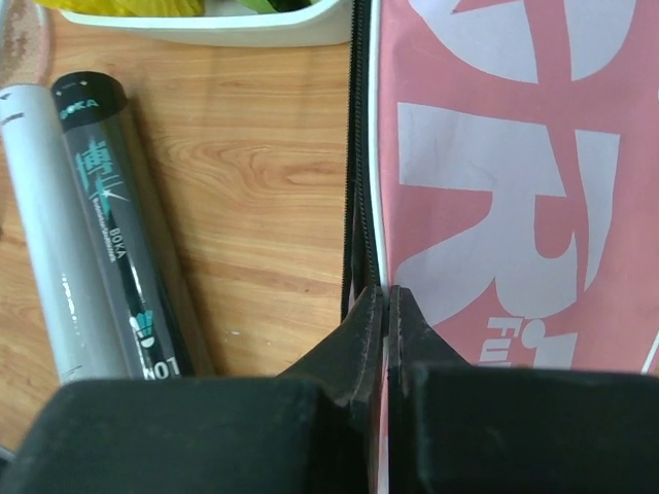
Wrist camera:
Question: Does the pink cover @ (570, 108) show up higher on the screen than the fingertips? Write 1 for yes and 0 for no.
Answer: 1.

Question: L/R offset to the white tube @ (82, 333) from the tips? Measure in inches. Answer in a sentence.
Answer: It comes to 10.8 inches left.

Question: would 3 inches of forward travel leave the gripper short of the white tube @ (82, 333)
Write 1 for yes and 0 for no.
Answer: 1

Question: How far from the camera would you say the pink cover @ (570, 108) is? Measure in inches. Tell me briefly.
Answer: Roughly 7.0 inches.

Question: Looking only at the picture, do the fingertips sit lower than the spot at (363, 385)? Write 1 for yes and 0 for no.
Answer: 0.

